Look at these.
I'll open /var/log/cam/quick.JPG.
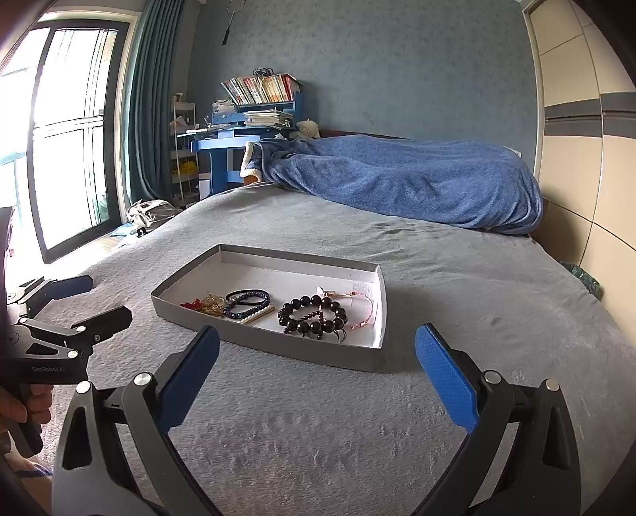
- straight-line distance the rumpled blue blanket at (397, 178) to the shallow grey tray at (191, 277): 86.3cm
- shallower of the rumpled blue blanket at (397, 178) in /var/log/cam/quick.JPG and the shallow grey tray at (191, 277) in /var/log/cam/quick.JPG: the shallow grey tray
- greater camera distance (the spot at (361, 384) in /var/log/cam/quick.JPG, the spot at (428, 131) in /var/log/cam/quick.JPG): the spot at (428, 131) in /var/log/cam/quick.JPG
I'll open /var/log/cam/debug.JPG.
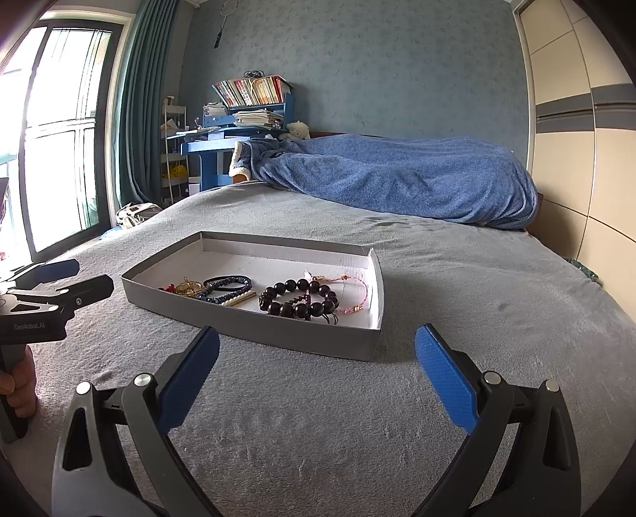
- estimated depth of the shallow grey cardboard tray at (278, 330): 19.8cm
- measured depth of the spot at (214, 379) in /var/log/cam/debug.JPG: 16.5cm
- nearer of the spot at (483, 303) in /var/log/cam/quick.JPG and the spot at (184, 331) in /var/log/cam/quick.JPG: the spot at (184, 331) in /var/log/cam/quick.JPG
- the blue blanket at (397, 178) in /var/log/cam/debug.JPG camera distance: 89.9cm
